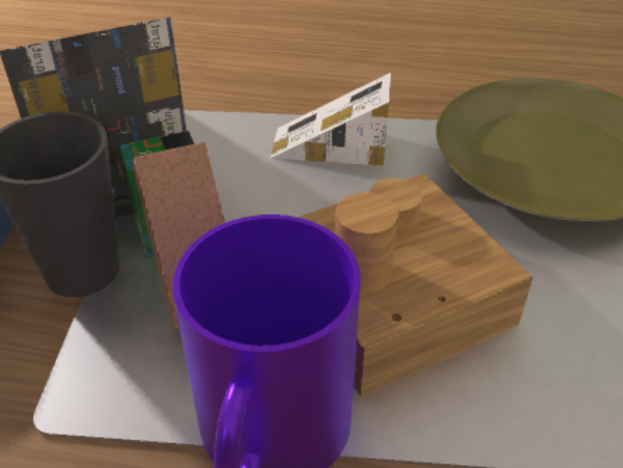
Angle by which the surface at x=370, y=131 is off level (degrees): 90
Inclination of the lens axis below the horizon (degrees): 43
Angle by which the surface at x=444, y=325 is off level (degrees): 90
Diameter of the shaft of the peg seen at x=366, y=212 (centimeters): 3
